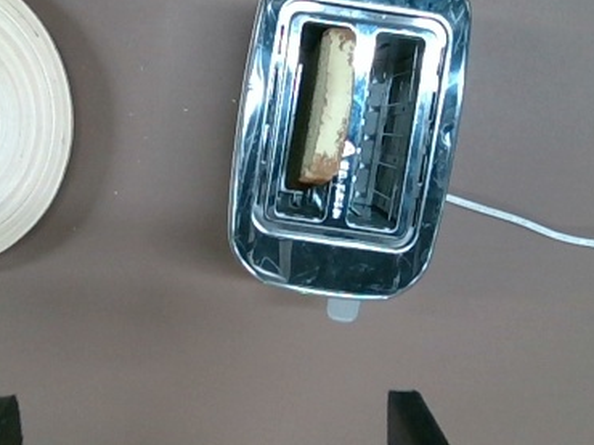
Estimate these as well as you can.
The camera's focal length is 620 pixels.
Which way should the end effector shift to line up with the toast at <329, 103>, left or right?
right
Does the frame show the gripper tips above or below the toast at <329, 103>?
below
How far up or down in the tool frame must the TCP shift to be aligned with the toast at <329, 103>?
up: 0.079 meters
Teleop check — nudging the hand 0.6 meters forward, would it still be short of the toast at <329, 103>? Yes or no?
no
